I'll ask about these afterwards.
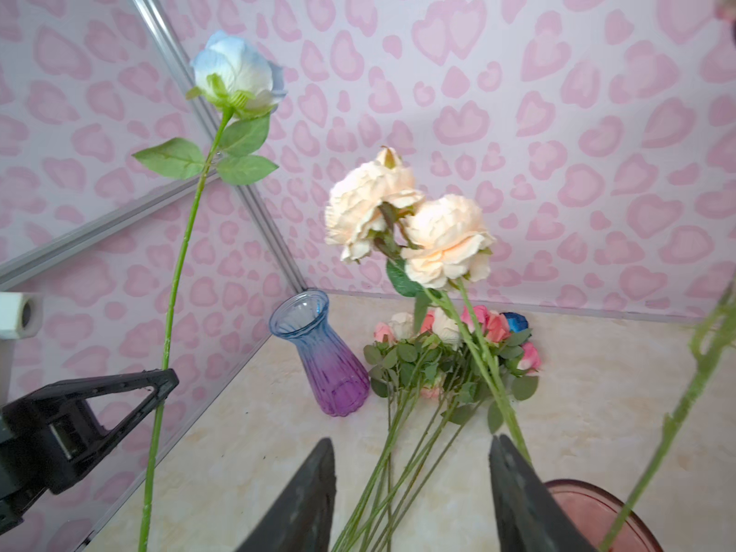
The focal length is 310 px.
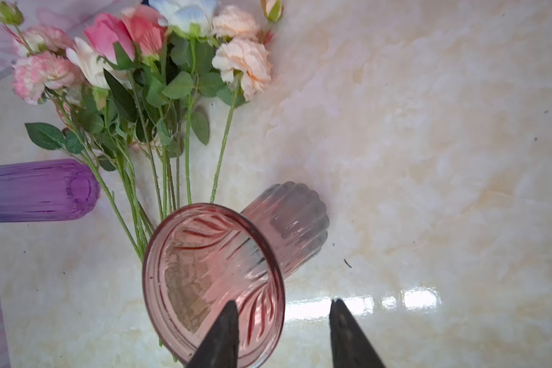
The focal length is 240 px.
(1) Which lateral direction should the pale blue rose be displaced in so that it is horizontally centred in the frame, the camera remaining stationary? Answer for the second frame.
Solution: right
